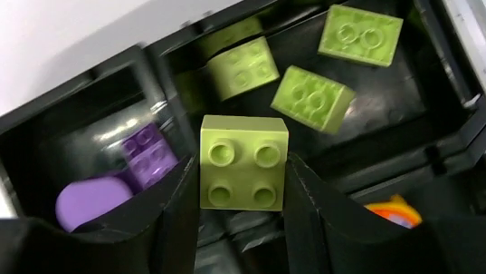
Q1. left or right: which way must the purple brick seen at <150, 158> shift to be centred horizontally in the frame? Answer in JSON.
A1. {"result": "right"}

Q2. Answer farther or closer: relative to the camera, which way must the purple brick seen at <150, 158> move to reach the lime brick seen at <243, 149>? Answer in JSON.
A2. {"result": "closer"}

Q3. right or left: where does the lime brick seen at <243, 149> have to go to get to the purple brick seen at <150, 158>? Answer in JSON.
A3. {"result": "left"}

